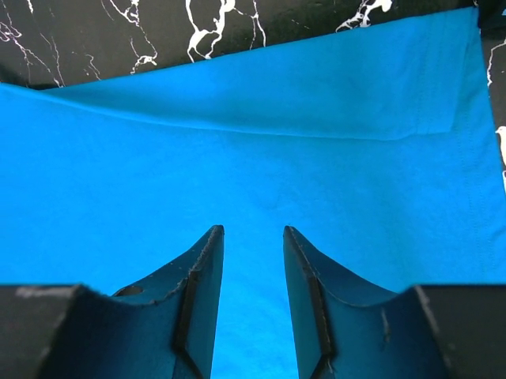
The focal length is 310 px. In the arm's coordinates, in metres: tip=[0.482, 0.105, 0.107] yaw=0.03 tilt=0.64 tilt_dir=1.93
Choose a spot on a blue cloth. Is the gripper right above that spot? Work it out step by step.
Blue cloth: at (352, 137)
Spot straight below the gripper: (283, 186)
Gap right in the image ≈ 0.048 m
Gap up in the image ≈ 0.038 m
Image right, in the arm's axes = (cos(yaw), sin(yaw)) = (cos(0.03), sin(0.03)) = (1.000, 0.030)
Image up, in the arm's axes = (-sin(yaw), cos(yaw)) = (-0.030, 1.000)
Move = gap right · image right + gap up · image up = 0.048 · (1.000, 0.030) + 0.038 · (-0.030, 1.000) = (0.047, 0.039) m
Goal = tip + move = (0.482, 0.105) + (0.047, 0.039) = (0.529, 0.144) m
Length of the move = √(0.047² + 0.039²) = 0.061 m
Lined up (within 0.02 m)? 0.061 ≥ 0.02, so no
